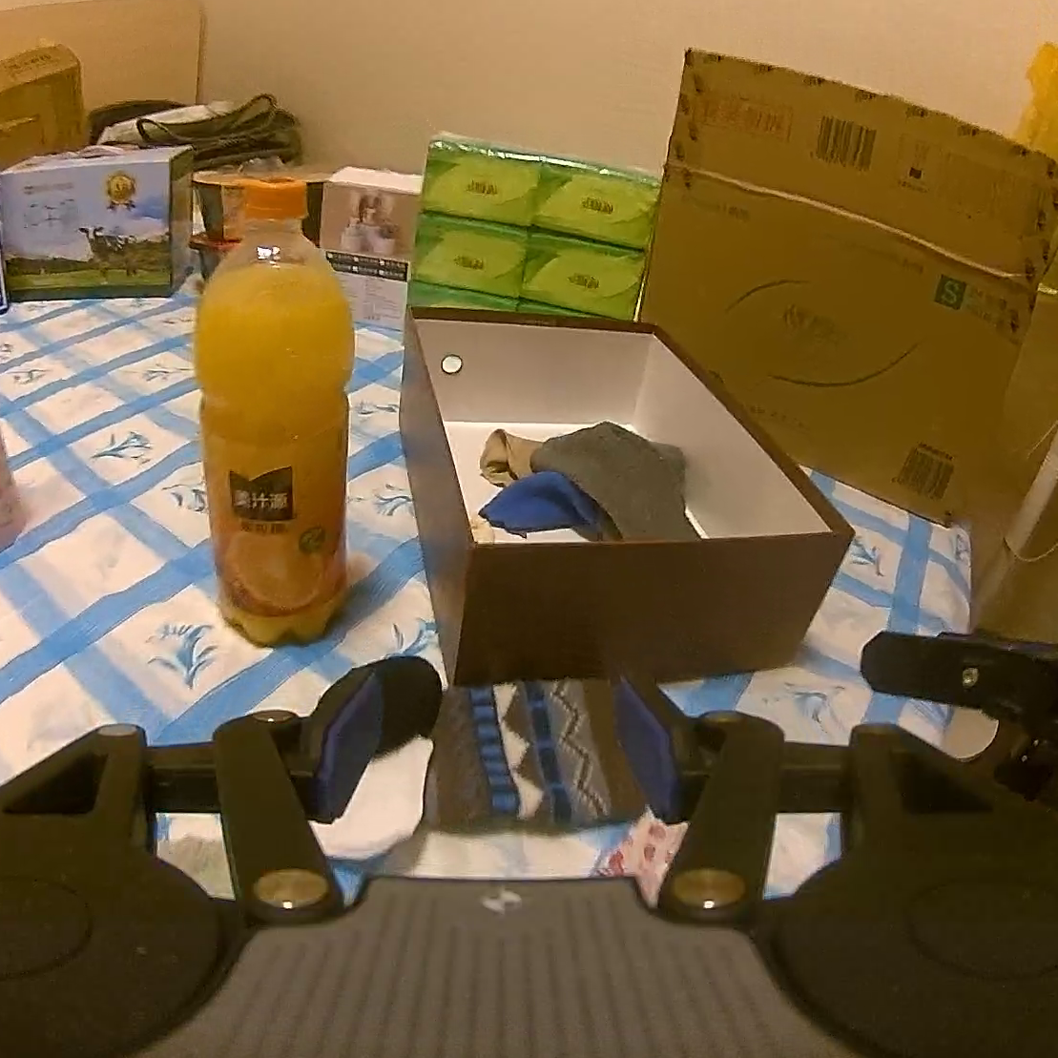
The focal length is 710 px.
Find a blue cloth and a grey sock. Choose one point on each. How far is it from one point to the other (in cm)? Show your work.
Blue cloth: pixel (538, 504), depth: about 55.8 cm
Grey sock: pixel (628, 473), depth: about 53.2 cm
Difference across the image: about 7.0 cm
Depth difference = 55.8 - 53.2 = 2.6 cm
Total distance = sqrt(difference across the image^2 + depth difference^2) = sqrt(7.0^2 + 2.6^2) = 7.5 cm
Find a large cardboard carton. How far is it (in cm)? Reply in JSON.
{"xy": [851, 249], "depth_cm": 58.9}
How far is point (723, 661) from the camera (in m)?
0.444
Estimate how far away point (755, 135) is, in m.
0.590
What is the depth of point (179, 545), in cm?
48.4
